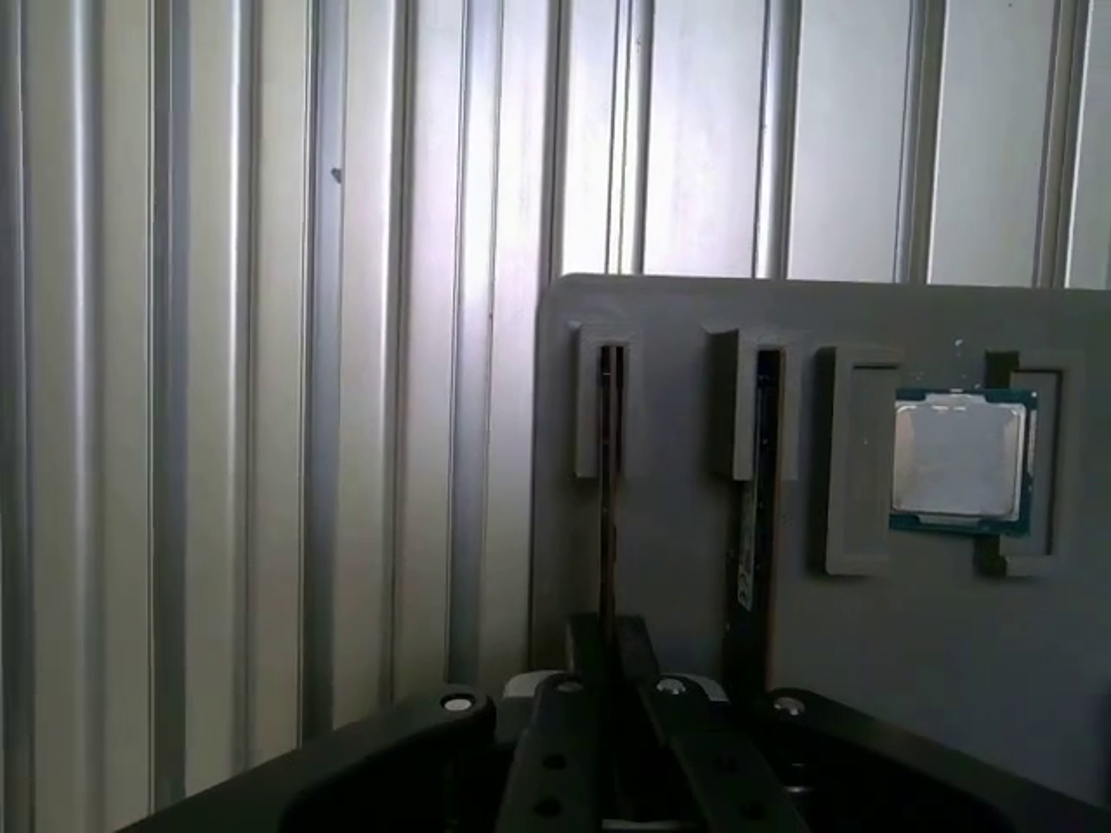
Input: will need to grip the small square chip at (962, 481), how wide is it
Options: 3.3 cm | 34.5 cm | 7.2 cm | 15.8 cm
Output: 3.3 cm
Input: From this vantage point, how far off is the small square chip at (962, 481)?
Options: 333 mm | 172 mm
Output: 172 mm
